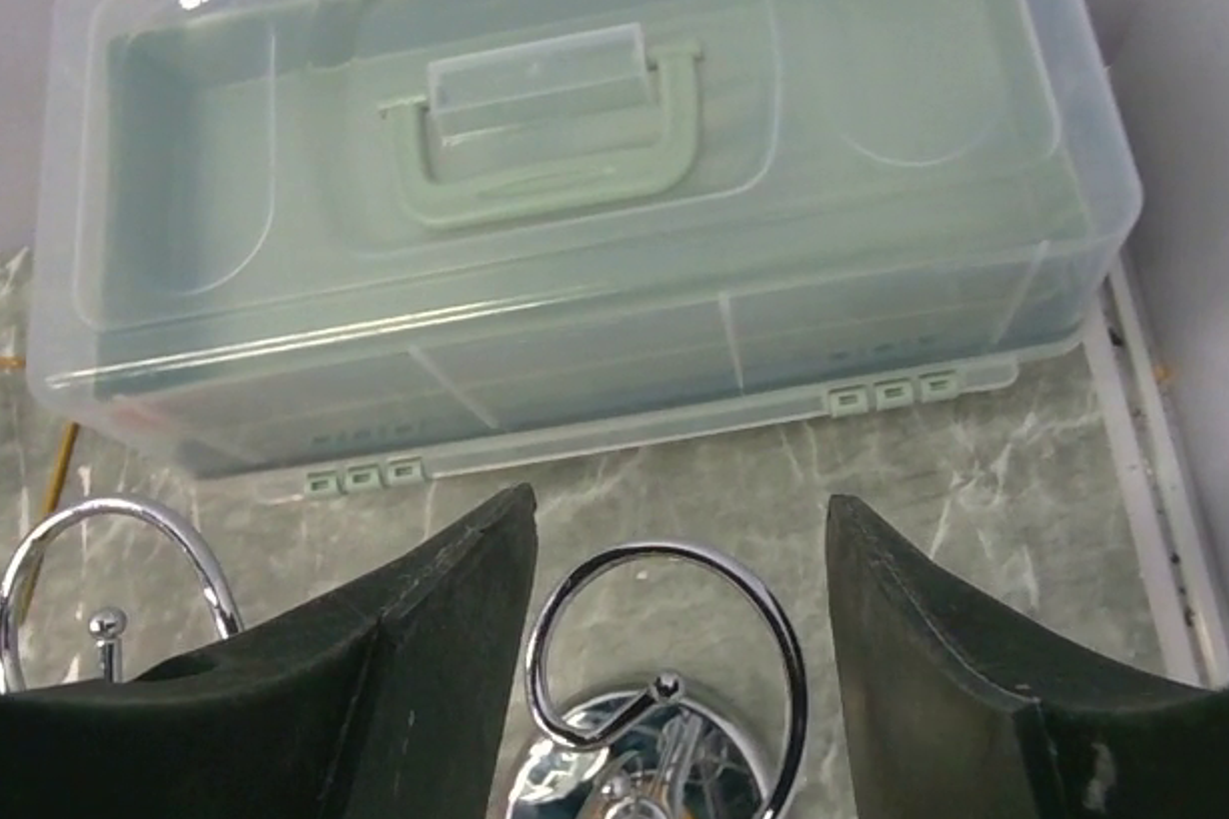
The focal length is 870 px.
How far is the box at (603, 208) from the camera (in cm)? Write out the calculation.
Physical span ≈ 40.9 cm
Edge pixels: (41, 208), (1137, 208)
Span in pixels = 1137 - 41 = 1096 px
Distance = focal length × physical span / span in pixels = 870 × 40.9 / 1096 = 32.5 cm
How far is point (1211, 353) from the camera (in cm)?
46.6
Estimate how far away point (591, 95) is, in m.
0.315
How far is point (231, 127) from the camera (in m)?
0.330
